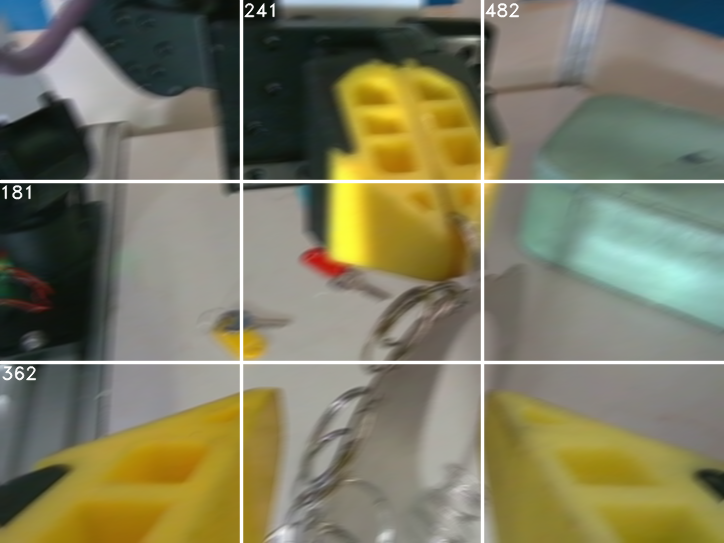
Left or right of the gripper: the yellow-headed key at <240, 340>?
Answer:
left
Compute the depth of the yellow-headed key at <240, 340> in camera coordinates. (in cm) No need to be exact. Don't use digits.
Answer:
thirty-eight centimetres
